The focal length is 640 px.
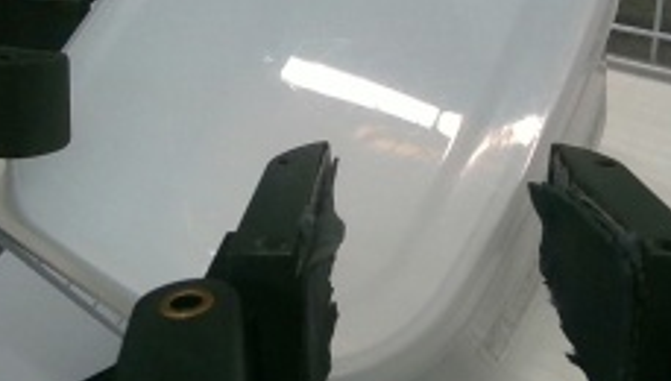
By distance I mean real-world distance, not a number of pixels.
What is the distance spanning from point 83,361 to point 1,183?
232mm

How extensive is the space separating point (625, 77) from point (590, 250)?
13.8 cm

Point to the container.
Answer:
[353, 48]

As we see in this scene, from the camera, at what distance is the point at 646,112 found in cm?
18.8

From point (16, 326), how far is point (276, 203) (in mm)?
461

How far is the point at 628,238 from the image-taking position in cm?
7.4

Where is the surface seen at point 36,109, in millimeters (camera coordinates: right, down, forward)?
(-65, -18, 144)

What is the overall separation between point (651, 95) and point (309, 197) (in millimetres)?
149

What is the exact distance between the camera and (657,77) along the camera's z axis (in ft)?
0.639

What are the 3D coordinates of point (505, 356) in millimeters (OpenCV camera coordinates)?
(42, 41, 157)

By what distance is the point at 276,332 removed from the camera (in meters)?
0.074

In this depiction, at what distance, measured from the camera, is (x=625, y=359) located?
75 mm

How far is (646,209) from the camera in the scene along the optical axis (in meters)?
0.080

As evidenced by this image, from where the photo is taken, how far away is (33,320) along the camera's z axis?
0.477m

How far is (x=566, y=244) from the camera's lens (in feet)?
0.301
